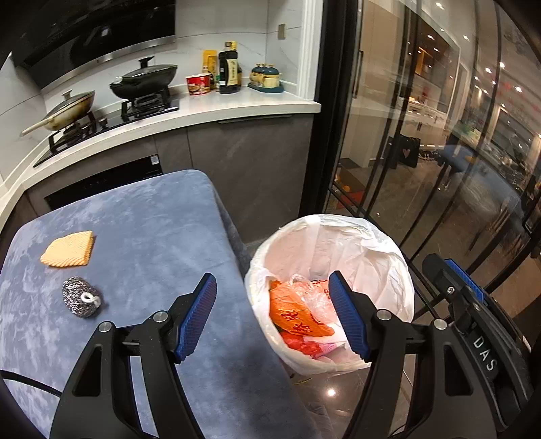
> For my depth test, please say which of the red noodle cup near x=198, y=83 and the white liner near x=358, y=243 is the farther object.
the red noodle cup
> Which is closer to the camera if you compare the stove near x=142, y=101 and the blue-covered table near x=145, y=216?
the blue-covered table
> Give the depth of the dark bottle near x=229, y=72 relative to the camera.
0.761 metres
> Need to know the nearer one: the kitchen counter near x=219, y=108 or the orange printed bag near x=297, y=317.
the orange printed bag
